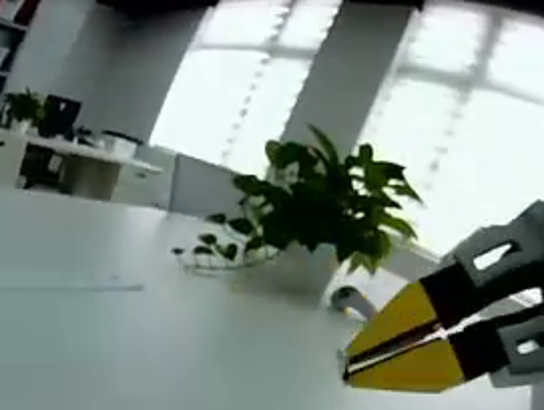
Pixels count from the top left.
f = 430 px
Guess how far pixel <466, 210> is from the lens.
Answer: ~2.42 m
I'd like the distance from the camera to pixel <384, 250>.
Answer: ~0.96 m
Range to pixel <73, 43>?
Answer: ~5.03 m
So how far away from us is pixel <135, 167> in this picture?
Answer: ~3.32 m
Is the separation between pixel <482, 35> and the camera under 2 m? Reply YES or NO.
Answer: NO
What's the depth of pixel <396, 125> in this frame?
Answer: ~2.81 m
From the camera, how far is pixel <416, 31>?
Answer: ~2.88 m
